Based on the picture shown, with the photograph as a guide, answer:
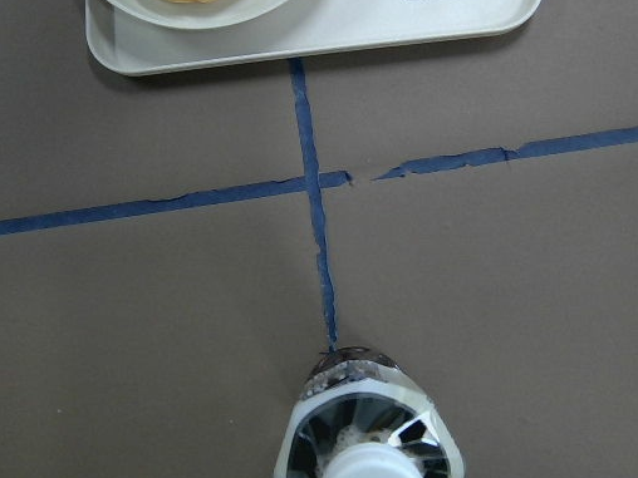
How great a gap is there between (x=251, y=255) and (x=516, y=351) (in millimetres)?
177

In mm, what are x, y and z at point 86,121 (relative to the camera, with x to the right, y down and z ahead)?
(-163, -82, 398)

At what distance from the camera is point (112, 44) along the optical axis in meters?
0.401

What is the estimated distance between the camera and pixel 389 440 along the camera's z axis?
0.601ft

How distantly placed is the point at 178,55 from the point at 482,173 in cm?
22.1

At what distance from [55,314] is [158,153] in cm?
12.7

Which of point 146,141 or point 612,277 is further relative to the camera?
point 146,141

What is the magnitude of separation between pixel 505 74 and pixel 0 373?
15.30 inches

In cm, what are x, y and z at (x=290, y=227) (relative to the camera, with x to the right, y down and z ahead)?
(-1.9, -0.7, 38.1)

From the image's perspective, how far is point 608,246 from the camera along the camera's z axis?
36.9 cm

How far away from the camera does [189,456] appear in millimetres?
368

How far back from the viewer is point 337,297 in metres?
0.374

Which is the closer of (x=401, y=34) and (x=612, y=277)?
(x=612, y=277)

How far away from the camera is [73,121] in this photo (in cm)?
39.9

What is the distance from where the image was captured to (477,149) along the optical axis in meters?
0.381

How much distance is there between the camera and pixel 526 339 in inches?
14.39

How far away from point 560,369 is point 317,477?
0.231 metres

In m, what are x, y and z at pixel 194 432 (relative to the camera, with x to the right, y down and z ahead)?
(-0.079, 0.123, 0.369)

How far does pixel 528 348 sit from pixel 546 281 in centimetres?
4.3

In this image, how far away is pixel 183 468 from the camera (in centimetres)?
36.7
